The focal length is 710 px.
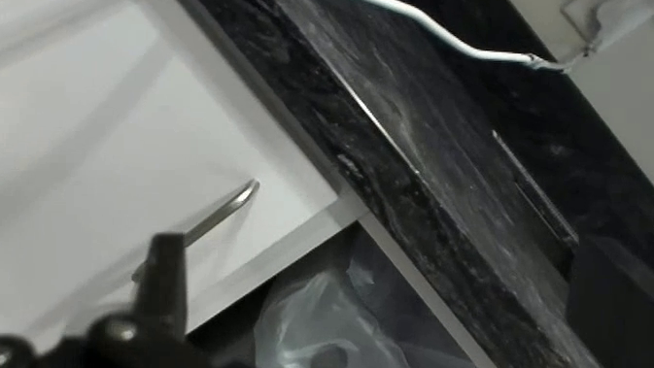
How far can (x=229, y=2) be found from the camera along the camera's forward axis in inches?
16.90

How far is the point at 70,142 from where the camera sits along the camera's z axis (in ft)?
1.535

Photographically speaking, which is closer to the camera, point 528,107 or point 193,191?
point 193,191

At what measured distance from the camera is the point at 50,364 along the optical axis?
110 mm

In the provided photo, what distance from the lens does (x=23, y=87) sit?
0.462m

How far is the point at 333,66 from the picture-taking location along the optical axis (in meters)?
0.437

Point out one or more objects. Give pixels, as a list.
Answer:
- clear bag (328, 342)

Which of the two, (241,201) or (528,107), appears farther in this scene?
(528,107)

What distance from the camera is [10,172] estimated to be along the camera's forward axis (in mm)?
481

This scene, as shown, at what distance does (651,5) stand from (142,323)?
0.992 m

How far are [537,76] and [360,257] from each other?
0.591 meters

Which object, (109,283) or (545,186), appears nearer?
(109,283)

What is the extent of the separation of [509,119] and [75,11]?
715 mm

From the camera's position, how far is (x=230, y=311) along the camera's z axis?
52.0 cm

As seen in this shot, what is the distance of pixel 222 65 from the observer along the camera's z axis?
44.3cm

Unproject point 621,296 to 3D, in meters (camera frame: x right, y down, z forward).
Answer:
(0.056, 0.022, 0.146)

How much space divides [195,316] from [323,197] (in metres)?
0.126

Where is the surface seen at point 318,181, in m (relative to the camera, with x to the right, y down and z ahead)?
(-0.006, -0.002, 0.459)
